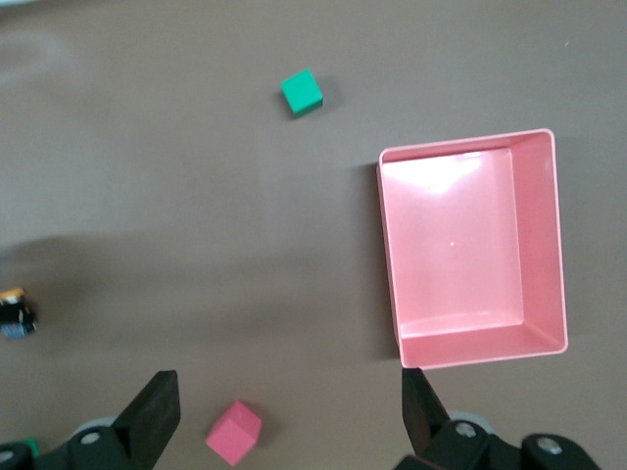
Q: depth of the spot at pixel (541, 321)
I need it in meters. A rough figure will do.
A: Close to 0.60 metres.
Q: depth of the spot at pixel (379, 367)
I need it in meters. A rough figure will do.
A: Close to 0.66 metres.
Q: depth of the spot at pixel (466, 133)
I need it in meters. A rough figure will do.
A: Close to 0.61 metres.
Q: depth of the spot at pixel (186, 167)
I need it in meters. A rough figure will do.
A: Close to 0.63 metres.
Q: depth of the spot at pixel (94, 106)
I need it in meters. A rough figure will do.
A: Close to 0.62 metres.
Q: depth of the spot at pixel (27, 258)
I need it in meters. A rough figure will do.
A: Close to 0.65 metres.
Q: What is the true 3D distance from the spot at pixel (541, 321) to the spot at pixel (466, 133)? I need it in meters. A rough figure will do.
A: Approximately 0.32 metres.
